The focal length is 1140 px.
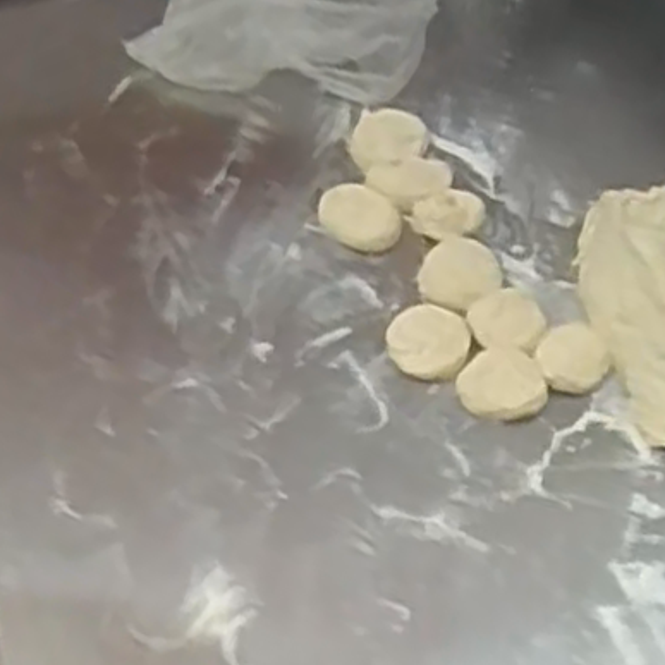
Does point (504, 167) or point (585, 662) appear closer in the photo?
point (585, 662)

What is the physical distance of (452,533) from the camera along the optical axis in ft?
2.00

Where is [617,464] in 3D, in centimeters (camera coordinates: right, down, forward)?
(15.9, 7.4, 63.3)

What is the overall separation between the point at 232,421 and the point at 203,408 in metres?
0.02

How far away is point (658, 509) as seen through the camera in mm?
615

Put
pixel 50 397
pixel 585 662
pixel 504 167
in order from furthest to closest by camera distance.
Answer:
pixel 504 167 → pixel 50 397 → pixel 585 662

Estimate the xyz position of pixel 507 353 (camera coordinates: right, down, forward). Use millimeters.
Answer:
(103, 12, 667)

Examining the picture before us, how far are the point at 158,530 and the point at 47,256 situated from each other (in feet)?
0.69

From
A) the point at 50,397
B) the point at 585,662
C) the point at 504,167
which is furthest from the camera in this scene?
the point at 504,167

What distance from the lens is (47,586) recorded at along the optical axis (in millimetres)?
576

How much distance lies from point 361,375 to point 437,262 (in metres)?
0.09

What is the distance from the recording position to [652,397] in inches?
25.43

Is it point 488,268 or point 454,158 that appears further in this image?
point 454,158

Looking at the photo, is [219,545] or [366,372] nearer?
[219,545]

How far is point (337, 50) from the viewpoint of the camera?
0.79m

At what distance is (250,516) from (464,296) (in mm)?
188

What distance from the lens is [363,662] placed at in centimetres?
56.1

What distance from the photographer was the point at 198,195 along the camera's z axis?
0.72 m

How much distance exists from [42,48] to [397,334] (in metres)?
0.35

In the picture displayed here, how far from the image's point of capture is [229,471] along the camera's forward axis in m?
0.62

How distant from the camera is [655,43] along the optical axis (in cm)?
88.8

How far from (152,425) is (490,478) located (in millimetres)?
190

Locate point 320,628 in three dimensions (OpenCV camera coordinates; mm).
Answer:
(-6, 148, 571)
